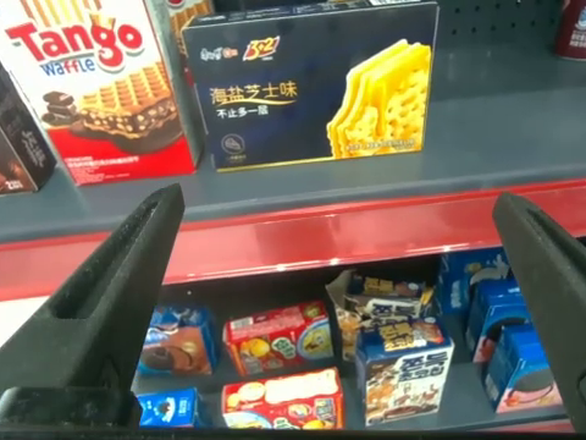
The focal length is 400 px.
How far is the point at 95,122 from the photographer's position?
278mm

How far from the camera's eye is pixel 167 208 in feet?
0.375

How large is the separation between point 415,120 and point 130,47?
0.629 feet

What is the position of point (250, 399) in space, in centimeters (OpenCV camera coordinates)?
(-5.3, 22.4, 49.7)

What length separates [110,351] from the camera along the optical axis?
0.269ft

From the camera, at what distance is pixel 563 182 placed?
10.25 inches

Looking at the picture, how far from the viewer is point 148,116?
0.895ft

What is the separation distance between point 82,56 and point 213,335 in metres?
0.449

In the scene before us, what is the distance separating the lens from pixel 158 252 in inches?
4.24

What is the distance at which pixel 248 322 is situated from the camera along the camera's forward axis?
22.98 inches

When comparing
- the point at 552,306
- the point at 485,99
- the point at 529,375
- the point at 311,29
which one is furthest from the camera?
the point at 529,375

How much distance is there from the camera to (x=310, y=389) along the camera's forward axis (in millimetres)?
496

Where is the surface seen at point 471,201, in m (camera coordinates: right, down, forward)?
(0.117, -0.012, 0.258)

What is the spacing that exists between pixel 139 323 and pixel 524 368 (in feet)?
1.651

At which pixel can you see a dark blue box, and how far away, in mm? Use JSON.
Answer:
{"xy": [313, 84], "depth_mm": 267}

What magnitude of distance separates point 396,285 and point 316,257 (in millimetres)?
298

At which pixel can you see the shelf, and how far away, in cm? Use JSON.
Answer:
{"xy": [502, 146], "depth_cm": 29.2}

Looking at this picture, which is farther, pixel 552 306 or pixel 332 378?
pixel 332 378
